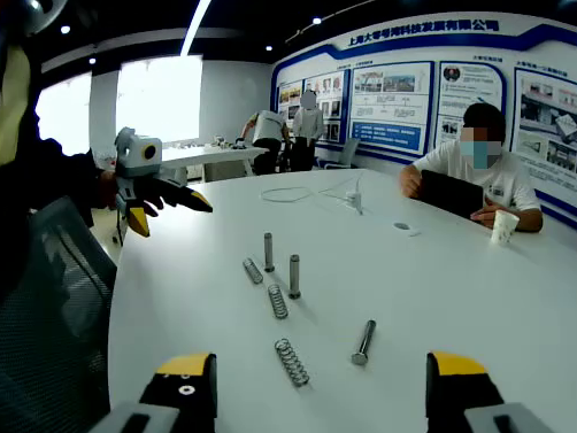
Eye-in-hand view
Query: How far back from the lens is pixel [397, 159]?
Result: 2.41 m
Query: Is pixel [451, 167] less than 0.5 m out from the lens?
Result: No
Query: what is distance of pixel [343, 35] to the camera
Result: 2.69 m
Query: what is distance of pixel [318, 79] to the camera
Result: 3.34 m
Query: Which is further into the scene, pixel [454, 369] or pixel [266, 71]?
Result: Pixel [266, 71]
